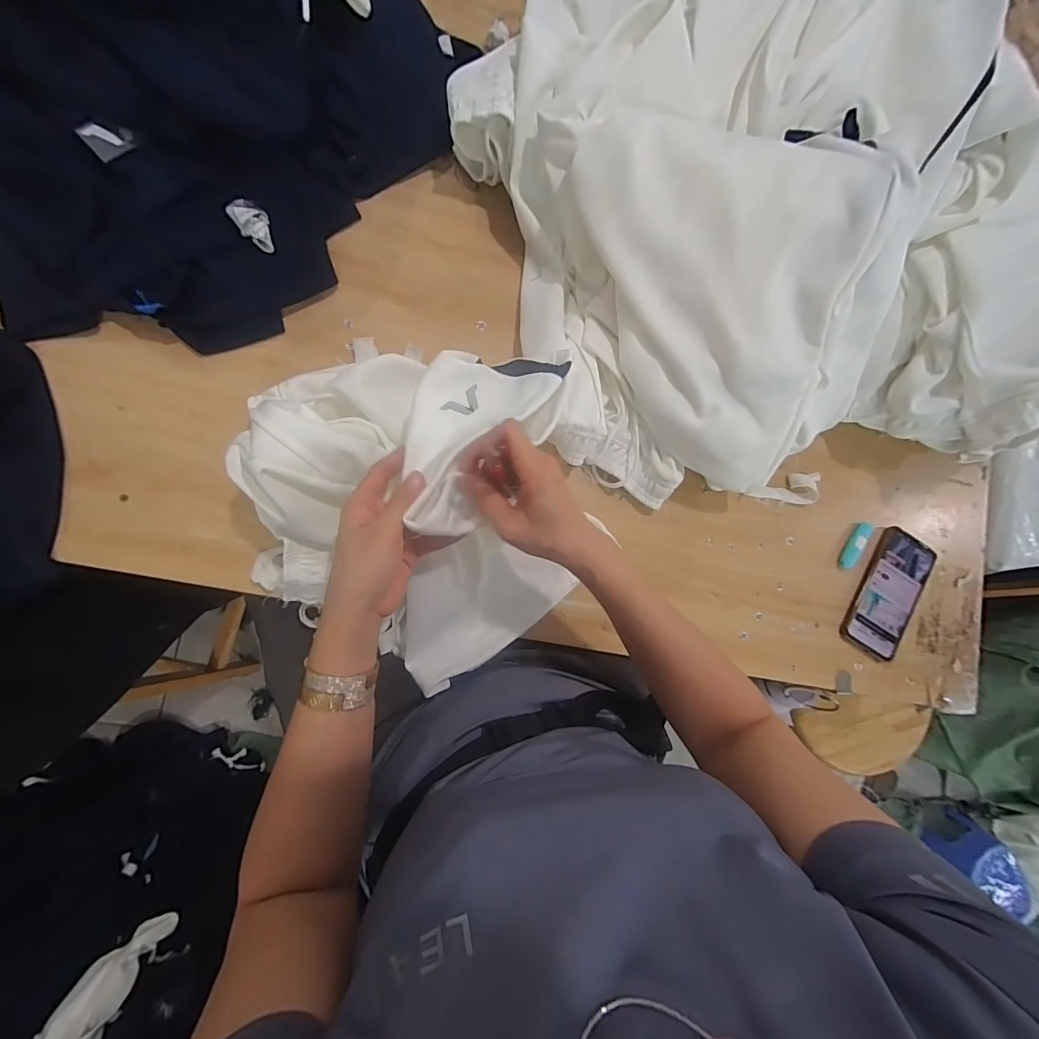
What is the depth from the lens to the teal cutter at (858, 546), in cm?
57.9
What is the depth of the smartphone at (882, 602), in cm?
58.5
